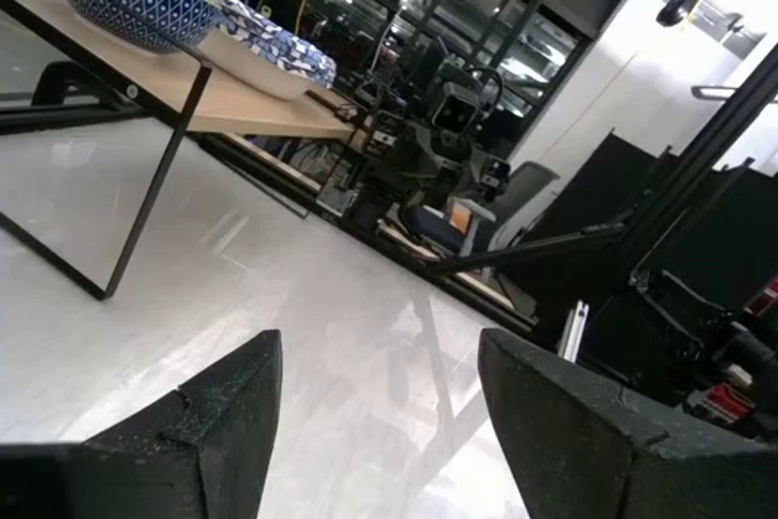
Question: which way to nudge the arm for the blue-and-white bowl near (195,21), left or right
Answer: Going by the photo, left.

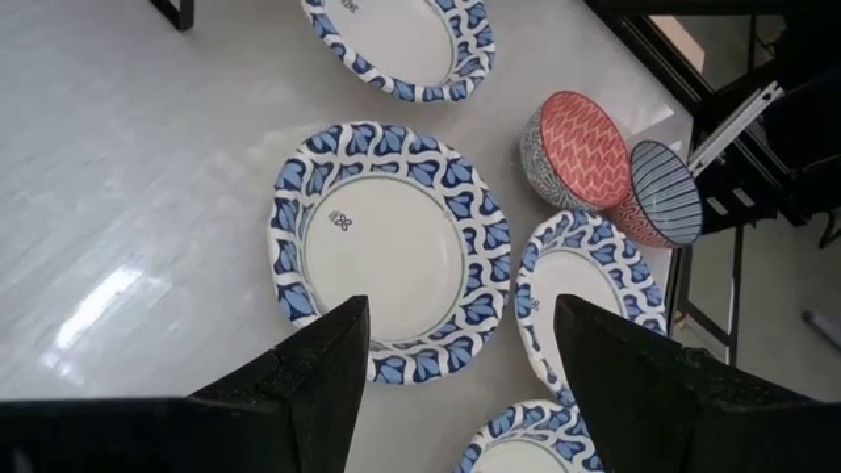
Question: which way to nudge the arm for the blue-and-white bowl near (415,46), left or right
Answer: Going by the photo, left.

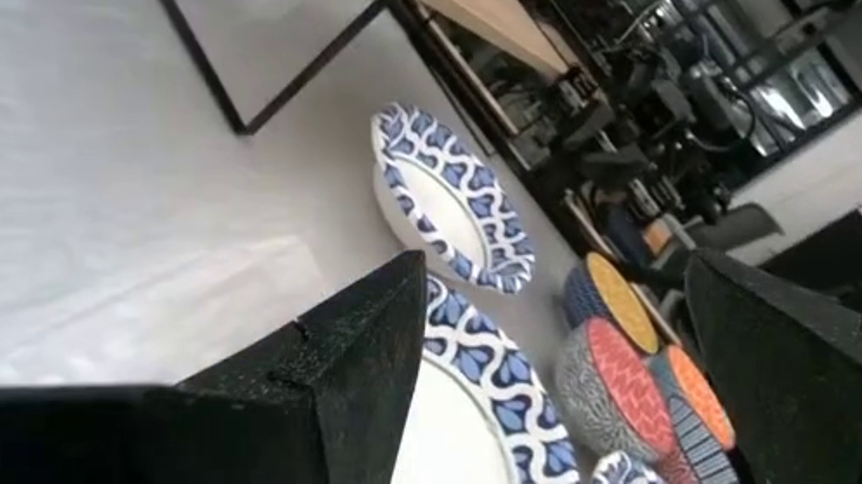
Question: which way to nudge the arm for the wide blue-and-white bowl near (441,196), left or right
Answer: Going by the photo, left.

